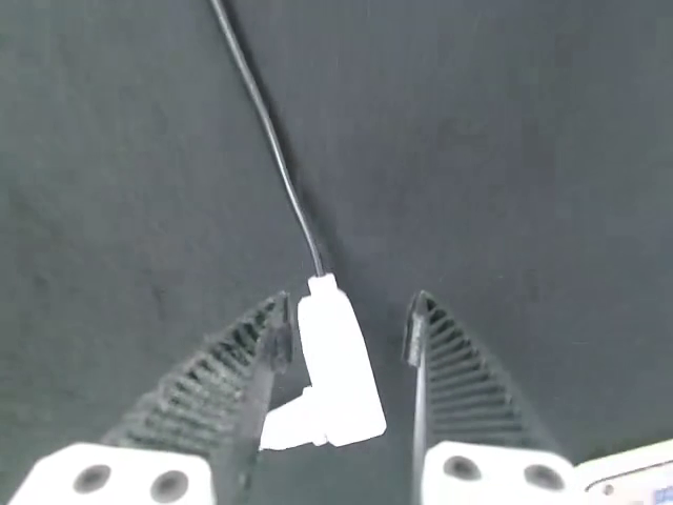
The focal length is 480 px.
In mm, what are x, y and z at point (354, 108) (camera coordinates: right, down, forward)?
(9, -52, 181)

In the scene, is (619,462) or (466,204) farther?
(619,462)

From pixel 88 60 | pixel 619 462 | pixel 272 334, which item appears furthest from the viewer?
pixel 619 462

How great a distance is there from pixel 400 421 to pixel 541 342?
6.8 cm

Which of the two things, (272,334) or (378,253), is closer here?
(272,334)

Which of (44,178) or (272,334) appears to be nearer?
(272,334)

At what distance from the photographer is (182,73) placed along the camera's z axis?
0.171 meters

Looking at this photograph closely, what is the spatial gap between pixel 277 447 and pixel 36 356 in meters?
0.097

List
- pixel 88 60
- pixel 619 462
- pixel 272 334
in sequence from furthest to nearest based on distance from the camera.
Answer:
pixel 619 462 > pixel 88 60 > pixel 272 334

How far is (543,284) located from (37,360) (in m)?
0.199

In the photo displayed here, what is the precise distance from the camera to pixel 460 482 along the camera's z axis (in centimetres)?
7.3

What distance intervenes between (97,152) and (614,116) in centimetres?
19.9

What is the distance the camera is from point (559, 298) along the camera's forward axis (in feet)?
0.660

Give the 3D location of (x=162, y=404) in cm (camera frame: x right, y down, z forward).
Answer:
(-3.2, 3.0, 9.0)

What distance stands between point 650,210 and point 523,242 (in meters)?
0.057

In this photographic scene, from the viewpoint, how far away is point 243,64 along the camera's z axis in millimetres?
173

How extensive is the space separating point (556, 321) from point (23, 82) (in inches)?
8.74

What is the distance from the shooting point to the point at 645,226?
20.1cm

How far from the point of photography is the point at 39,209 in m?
0.170

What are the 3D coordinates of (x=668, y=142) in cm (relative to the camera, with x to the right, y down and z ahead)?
(13.9, -4.2, 19.7)

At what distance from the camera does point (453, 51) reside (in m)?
0.182

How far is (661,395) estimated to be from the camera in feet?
0.701

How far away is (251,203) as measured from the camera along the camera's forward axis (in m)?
0.180
